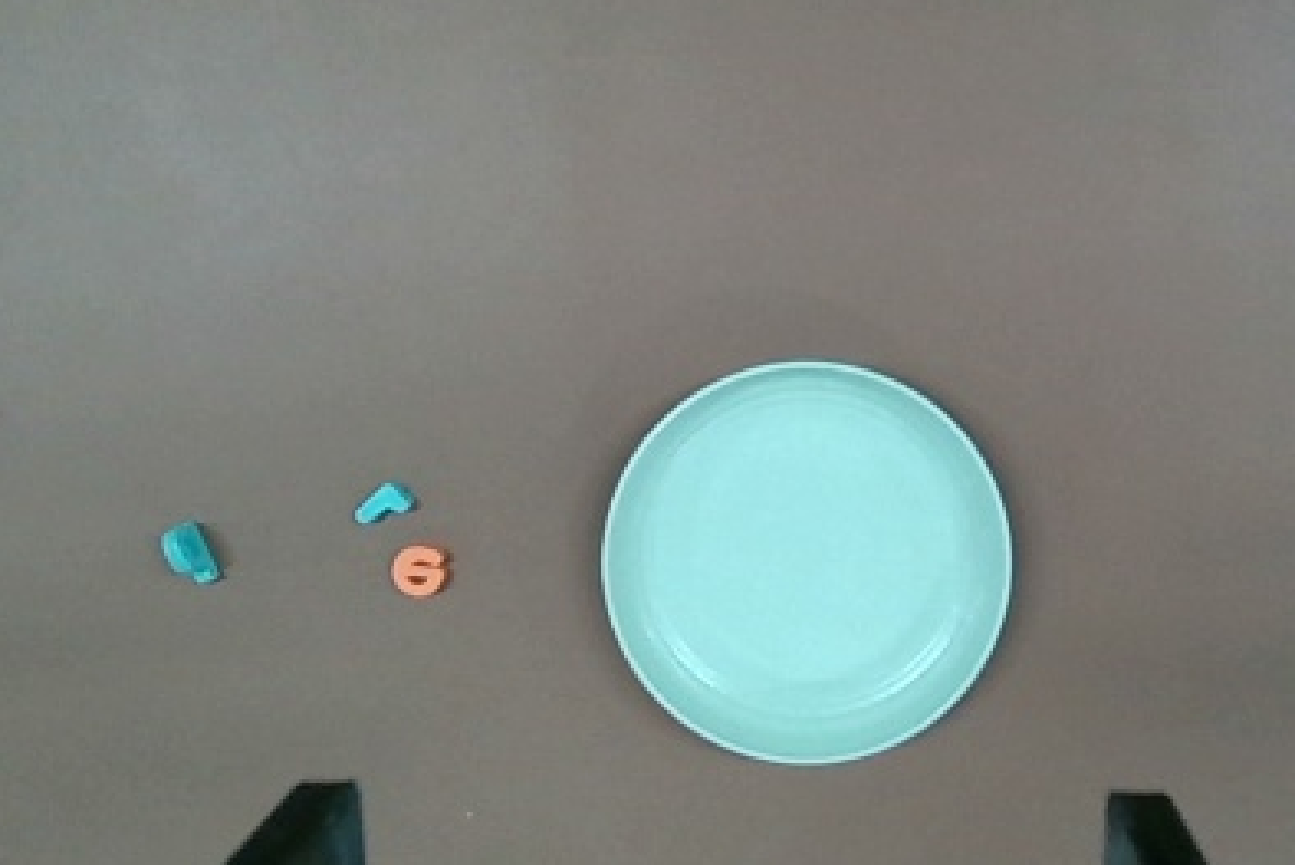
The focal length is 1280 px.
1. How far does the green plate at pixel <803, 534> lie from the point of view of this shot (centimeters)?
Maybe 63.6 cm.
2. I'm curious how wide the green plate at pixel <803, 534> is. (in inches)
The green plate at pixel <803, 534>: about 7.8 in.
